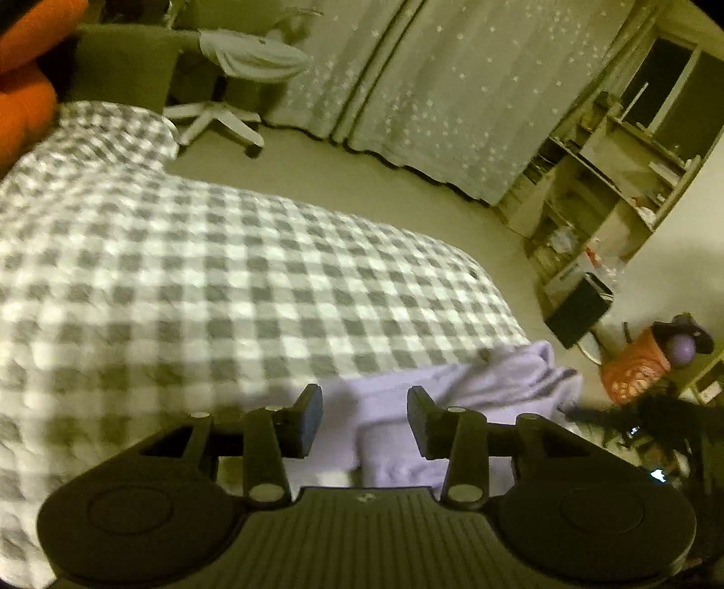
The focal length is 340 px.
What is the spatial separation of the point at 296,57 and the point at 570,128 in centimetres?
194.4

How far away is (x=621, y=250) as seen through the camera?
150.5 cm

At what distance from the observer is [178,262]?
223 mm

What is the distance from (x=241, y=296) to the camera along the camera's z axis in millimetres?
233

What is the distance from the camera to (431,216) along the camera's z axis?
1636 millimetres

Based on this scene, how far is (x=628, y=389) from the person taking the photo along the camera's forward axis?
1.240 m

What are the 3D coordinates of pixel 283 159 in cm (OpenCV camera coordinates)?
(-35.9, -68.4, 136.0)

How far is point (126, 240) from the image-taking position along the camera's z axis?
206 mm

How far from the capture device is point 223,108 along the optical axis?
44.91 inches

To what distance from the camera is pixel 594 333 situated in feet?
5.510

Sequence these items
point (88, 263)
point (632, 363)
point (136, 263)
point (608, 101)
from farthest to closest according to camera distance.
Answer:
point (608, 101) → point (632, 363) → point (136, 263) → point (88, 263)

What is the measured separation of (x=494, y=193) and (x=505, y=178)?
13.3cm

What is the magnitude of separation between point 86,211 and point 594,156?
8.620ft

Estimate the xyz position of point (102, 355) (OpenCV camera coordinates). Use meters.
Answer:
(-0.153, 0.024, 0.152)

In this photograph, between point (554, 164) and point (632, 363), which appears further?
point (554, 164)

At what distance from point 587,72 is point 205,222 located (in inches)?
95.97

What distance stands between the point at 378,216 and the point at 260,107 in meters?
0.877

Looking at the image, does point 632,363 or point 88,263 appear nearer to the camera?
point 88,263

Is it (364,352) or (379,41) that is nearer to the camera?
(364,352)

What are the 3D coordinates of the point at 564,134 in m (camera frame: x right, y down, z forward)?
(1.404, -1.260, 1.825)

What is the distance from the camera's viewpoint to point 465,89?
59.00 inches

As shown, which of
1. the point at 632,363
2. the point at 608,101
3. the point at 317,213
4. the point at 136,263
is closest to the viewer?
the point at 136,263

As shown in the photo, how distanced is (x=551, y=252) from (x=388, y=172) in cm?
107.9
